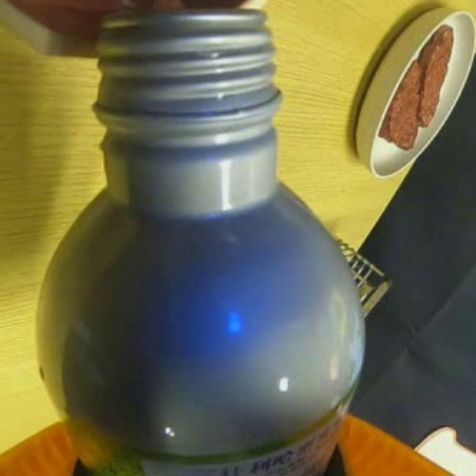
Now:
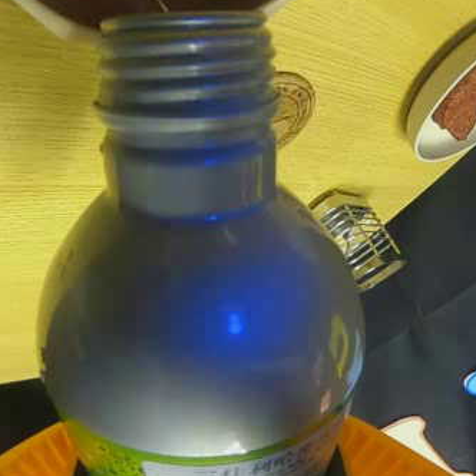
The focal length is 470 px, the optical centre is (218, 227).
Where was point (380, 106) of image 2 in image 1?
[329, 133]
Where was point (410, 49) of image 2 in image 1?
[344, 67]
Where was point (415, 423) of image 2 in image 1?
[445, 434]
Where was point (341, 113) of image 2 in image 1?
[295, 149]
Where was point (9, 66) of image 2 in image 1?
out of view
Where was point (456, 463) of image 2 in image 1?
out of view
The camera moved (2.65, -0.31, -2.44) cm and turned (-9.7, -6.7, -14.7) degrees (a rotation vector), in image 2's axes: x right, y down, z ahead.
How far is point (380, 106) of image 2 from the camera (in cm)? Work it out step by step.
In image 1: (329, 133)
Lens distortion: too large to triangulate
Estimated depth ~ 40.3 cm
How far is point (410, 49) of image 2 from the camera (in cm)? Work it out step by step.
In image 1: (344, 67)
Lens distortion: too large to triangulate
Estimated depth ~ 34.2 cm
